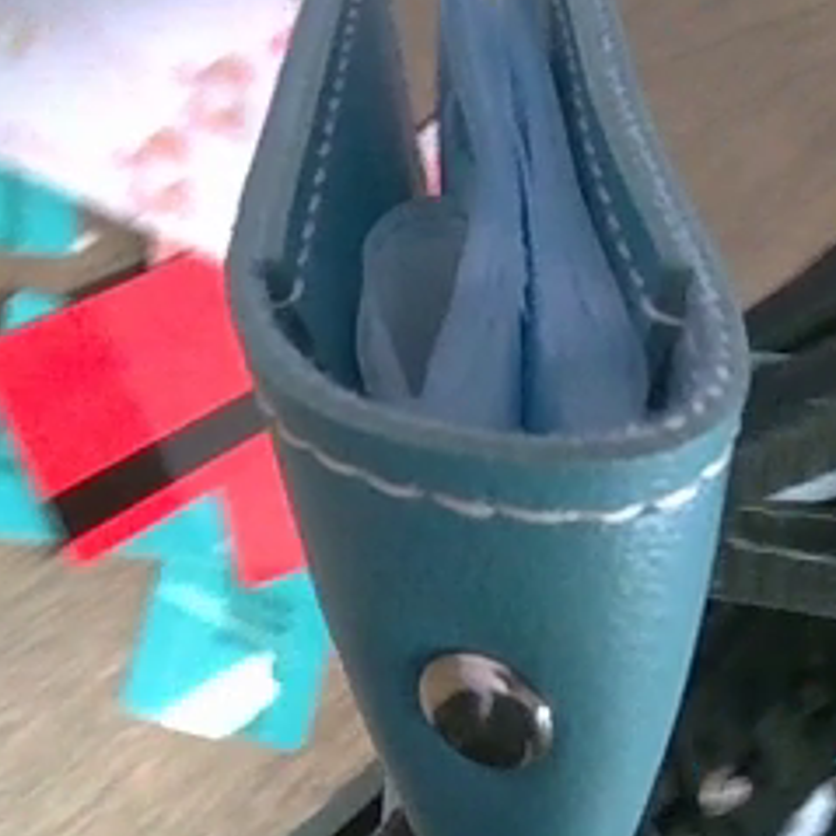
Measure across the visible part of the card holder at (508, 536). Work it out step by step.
Real size ≈ 2.1 cm
Edges: (311, 573), (729, 446)
Size in pixels = √((729 − 311)² + (573 − 446)²) = 437 px
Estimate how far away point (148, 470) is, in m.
0.323
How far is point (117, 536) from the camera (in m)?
0.315
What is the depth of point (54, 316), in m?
0.310
